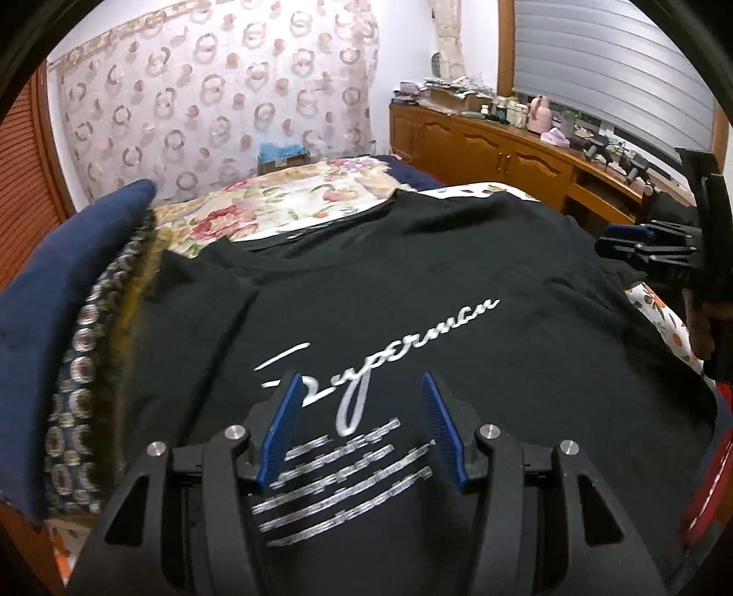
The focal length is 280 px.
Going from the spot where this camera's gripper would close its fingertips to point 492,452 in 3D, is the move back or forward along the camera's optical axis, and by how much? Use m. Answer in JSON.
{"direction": "back", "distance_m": 0.065}

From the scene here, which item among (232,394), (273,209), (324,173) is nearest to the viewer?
(232,394)

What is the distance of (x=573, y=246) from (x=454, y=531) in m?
0.308

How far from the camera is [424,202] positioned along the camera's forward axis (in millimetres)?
301

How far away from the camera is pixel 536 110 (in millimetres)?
1039

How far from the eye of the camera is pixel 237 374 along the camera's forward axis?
0.514 ft

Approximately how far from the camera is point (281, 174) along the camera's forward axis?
1191 millimetres

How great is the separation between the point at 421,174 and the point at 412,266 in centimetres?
109.9

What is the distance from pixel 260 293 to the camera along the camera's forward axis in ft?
0.679

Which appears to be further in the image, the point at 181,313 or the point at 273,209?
the point at 273,209

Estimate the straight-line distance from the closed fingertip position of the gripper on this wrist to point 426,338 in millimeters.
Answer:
65

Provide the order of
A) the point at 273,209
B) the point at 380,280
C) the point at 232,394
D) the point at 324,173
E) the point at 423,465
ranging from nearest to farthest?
the point at 423,465 → the point at 232,394 → the point at 380,280 → the point at 273,209 → the point at 324,173

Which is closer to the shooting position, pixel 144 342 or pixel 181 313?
pixel 144 342

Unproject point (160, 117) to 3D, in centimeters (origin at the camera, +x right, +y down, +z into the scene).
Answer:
(-128.0, -117.9, 111.7)

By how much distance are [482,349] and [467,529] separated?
0.371 feet

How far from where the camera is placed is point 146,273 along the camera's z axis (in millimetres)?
181

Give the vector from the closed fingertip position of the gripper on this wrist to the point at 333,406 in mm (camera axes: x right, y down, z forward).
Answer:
(-17, 21, 17)

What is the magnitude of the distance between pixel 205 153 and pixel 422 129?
1.484 m

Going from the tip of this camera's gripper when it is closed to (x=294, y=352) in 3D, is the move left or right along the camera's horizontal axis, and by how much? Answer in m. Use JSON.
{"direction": "left", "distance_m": 0.043}

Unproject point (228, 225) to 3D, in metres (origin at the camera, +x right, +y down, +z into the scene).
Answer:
(-0.484, -0.284, 0.901)

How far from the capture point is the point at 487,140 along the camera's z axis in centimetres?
123.2

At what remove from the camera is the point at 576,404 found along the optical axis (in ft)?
0.440

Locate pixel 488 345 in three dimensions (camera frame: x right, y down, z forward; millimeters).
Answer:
(83, 28, 174)

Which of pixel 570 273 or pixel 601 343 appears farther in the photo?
pixel 570 273

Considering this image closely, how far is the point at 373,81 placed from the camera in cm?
161.2

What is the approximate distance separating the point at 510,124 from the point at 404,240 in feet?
5.392

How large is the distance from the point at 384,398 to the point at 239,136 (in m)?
1.979
